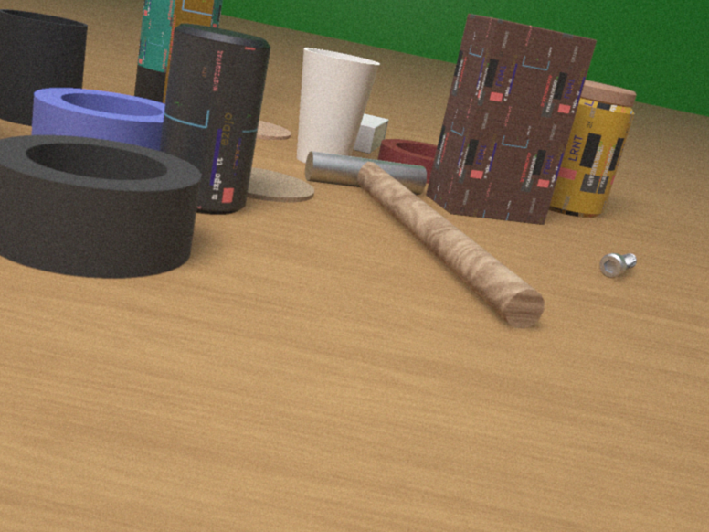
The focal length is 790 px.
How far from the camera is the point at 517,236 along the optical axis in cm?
67.1

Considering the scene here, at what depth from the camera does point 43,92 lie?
60.0 centimetres

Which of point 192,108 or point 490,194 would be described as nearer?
point 192,108

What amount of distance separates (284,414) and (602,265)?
1.201 feet

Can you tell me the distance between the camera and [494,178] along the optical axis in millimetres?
697

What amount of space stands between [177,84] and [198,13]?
1.033 feet

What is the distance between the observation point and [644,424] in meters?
0.373

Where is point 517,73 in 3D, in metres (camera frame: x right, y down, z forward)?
(0.138, -0.162, 0.667)

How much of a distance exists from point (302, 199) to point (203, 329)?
27.7 centimetres

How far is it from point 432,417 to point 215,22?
701mm

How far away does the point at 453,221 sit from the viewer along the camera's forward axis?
675 millimetres

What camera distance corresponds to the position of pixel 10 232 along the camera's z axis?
40.3cm

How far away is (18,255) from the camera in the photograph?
1.326 ft

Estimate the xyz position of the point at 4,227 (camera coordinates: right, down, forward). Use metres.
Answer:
(-0.180, -0.020, 0.405)

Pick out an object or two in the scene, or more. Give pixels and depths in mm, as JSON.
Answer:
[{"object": "hammer", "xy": [432, 230], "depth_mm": 556}, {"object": "cup", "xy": [333, 101], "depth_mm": 751}, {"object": "box", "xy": [508, 120], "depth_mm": 681}]

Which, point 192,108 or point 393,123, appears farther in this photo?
point 393,123

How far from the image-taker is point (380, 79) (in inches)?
72.53

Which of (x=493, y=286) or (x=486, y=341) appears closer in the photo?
(x=486, y=341)
